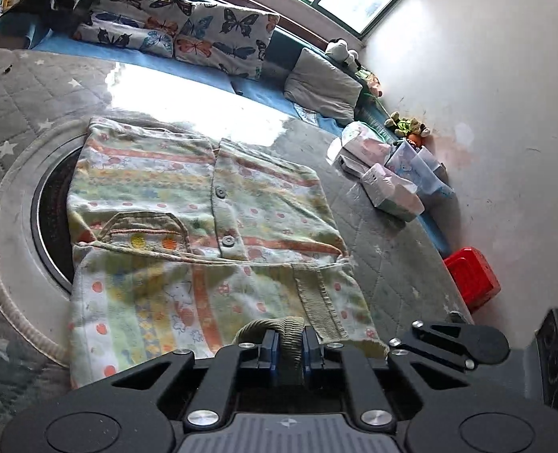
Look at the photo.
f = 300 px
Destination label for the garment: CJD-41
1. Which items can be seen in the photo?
Patterned garment, grey table, cushions, plastic containers, soft toys, red container, black gripper
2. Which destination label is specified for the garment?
The destination label specified for the garment is CJD-41.
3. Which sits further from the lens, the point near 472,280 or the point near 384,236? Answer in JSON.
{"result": "point near 472,280"}
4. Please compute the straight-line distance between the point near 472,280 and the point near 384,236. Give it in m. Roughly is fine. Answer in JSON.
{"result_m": 1.2}
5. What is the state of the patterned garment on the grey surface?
Laid out mostly flat
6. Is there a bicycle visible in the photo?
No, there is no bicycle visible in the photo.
